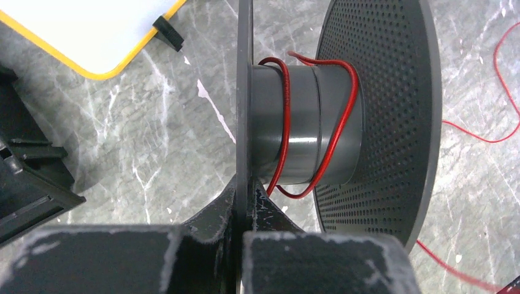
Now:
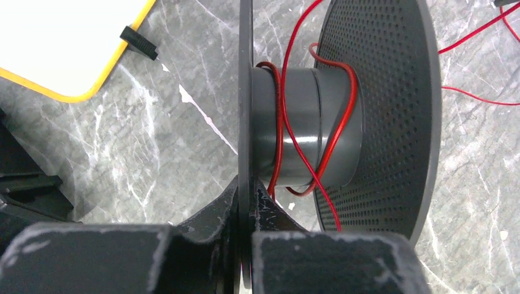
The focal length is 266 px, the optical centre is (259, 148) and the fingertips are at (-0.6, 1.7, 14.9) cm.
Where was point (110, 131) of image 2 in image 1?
[123, 112]
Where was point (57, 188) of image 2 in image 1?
[60, 160]
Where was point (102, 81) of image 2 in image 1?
[125, 63]
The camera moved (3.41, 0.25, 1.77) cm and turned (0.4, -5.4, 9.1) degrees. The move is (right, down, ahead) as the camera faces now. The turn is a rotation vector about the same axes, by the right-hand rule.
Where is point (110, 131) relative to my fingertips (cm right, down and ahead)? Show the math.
In image 1: (123, 112)
Lens distortion: small
Corrected for the turn = (123, 112) rotated by (-0.4, 5.4, -9.1) degrees = (150, 134)
Disparity in x = 150 - 110 = 40 px
Pixels from centre = 150 - 259 = -109 px
Depth = (focal length * move right - pixels from centre * move ahead) / disparity = (266 * 3.41 - (-109) * 1.77) / 40 = (907.06 - (-192.93)) / 40 = 1099.99 / 40 = 27.5 cm
Right of the camera = (x - centre x) * depth / focal length = (110 - 259) * 27.5 / 266 = -15.4 cm
Down from the camera = (y - centre y) * depth / focal length = (131 - 148) * 27.5 / 266 = -1.8 cm
From the fingertips = (right, down, depth) - fingertips = (-15.4, -1.8, 27.5) - (-0.6, 1.7, 14.9) = (-14.8, -3.5, 12.6) cm
Would closing now pinch that exact spot? no
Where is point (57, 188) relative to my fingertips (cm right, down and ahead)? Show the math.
In image 1: (60, 160)
Lens distortion: small
Corrected for the turn = (60, 160) rotated by (-0.4, 5.4, -9.1) degrees = (101, 189)
Disparity in x = 101 - 57 = 44 px
Pixels from centre = 101 - 259 = -158 px
Depth = (focal length * move right - pixels from centre * move ahead) / disparity = (266 * 3.41 - (-158) * 1.77) / 44 = (907.06 - (-279.66)) / 44 = 1186.72 / 44 = 27.0 cm
Right of the camera: about -20.8 cm
Down from the camera: about 4.1 cm
From the fingertips = (right, down, depth) - fingertips = (-20.8, 4.1, 27.0) - (-0.6, 1.7, 14.9) = (-20.2, 2.4, 12.1) cm
Would closing now pinch that exact spot? no
